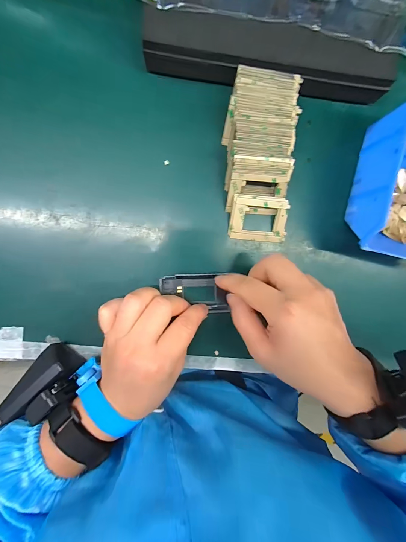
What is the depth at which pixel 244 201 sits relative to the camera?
0.244m

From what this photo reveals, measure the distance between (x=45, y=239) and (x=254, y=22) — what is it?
256 mm

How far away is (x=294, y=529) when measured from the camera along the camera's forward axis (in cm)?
16.4

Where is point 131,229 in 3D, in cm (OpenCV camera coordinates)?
(-6.8, -3.9, 24.7)

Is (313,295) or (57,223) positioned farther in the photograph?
(57,223)

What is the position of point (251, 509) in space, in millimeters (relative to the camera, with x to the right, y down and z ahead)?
(31, 153, 169)

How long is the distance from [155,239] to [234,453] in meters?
0.193

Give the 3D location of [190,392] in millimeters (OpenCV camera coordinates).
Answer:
(-13, 132, 284)

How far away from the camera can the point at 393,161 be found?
211 mm

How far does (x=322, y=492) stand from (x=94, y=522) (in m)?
0.164

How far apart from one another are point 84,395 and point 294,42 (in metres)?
0.352

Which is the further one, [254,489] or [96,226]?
[96,226]

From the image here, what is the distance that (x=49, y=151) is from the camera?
271 mm

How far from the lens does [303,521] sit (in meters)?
0.171

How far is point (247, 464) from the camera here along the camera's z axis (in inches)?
7.89

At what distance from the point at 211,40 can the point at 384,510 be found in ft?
1.281

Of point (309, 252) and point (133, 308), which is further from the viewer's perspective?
point (309, 252)

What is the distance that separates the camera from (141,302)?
0.207m

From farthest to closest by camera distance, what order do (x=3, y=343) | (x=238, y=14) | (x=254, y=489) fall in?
(x=3, y=343)
(x=238, y=14)
(x=254, y=489)

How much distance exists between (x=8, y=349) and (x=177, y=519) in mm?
203

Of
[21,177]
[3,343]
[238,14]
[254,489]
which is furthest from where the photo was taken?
[21,177]

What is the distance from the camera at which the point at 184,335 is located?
0.685 ft

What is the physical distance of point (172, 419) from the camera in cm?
25.1
